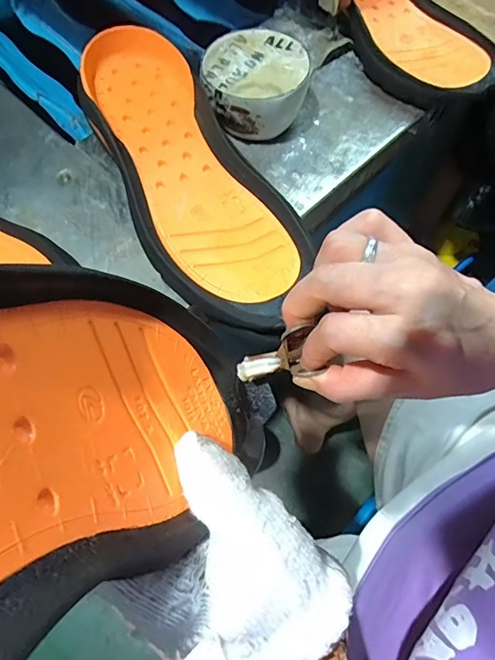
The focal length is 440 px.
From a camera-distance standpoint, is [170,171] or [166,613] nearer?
[166,613]

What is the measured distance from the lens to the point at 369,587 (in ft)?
1.110

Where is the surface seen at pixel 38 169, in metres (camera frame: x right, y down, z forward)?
(-0.221, -0.169, 0.463)

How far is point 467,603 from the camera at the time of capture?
0.231m

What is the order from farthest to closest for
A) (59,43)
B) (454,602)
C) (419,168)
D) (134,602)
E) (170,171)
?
1. (419,168)
2. (59,43)
3. (170,171)
4. (454,602)
5. (134,602)

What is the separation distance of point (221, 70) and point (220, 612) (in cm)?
44.9

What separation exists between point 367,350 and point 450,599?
0.160 metres

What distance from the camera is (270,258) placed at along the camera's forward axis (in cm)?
35.4

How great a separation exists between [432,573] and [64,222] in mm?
433

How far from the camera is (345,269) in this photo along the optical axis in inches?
8.18

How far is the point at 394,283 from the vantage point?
0.199 meters

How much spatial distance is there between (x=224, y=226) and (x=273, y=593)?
0.876 ft

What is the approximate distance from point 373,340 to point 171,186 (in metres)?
0.245

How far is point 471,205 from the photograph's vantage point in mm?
1019

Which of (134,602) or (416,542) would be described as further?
(416,542)

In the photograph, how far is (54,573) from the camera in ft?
0.366

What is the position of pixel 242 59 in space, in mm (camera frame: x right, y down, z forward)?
(-5, -270, 438)

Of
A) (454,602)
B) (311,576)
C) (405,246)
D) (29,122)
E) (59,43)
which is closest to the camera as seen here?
(311,576)

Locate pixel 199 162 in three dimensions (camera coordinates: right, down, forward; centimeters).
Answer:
(-4.2, -14.4, 37.8)

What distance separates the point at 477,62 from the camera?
470 millimetres

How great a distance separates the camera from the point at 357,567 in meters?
0.379

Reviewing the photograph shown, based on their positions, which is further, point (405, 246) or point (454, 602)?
point (454, 602)

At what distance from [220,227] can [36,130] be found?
0.284 meters
